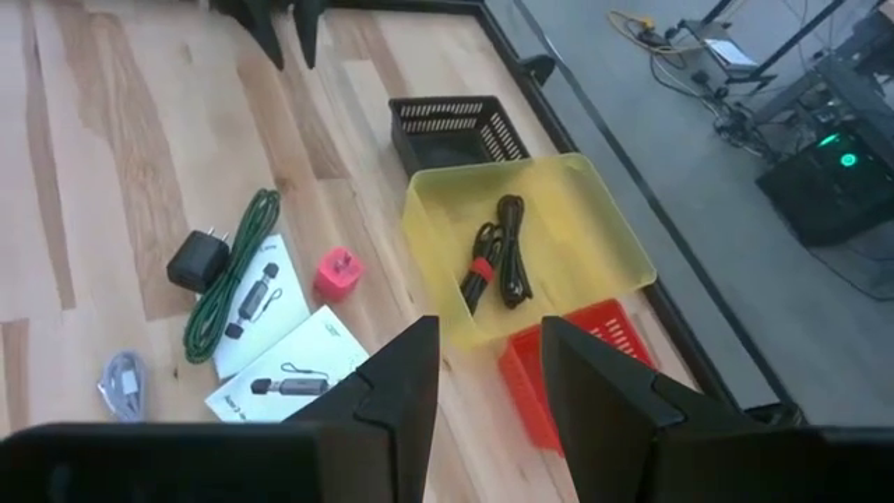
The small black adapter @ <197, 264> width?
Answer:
In reality, the small black adapter @ <197, 264> is 0.03 metres wide.
